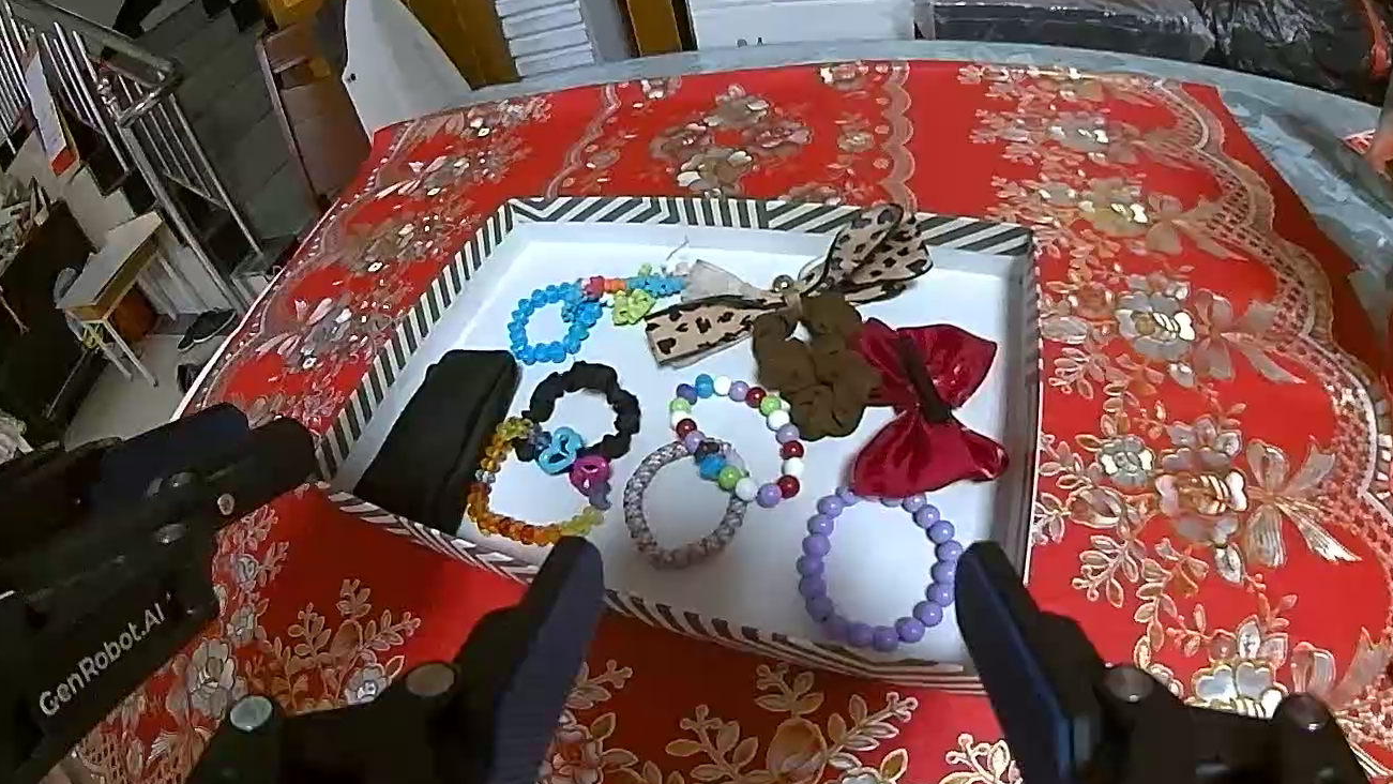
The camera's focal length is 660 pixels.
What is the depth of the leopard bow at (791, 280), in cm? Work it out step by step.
Physical size ≈ 14.0 cm
Edge pixels: (646, 328), (921, 238)
Size in pixels = √((921 − 646)² + (328 − 238)²) = 289 px
Distance = focal length × physical size / size in pixels = 660 × 14.0 / 289 = 32.0 cm
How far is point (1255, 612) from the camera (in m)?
0.202
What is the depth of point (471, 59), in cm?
109.1
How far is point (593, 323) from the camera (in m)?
0.358
